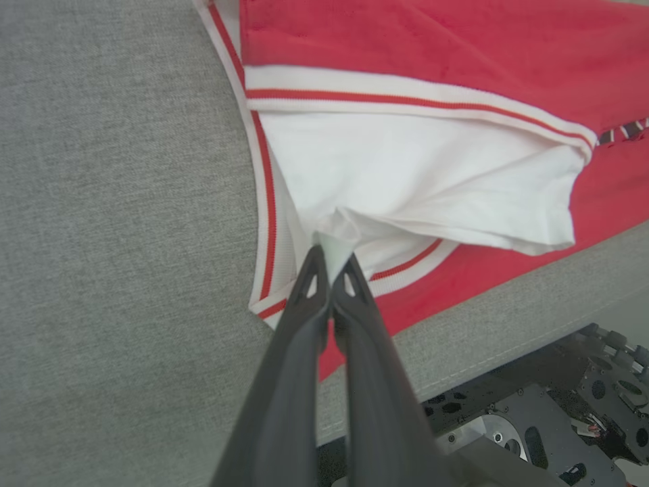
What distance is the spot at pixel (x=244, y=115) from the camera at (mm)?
147 mm
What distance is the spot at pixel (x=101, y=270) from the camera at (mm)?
132 mm
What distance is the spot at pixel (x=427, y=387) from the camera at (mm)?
181 mm
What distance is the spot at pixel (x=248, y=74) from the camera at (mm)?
137 mm
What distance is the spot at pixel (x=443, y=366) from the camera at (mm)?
183 mm
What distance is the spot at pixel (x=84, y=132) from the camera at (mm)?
130 mm
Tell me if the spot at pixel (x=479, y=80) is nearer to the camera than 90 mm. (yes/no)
no
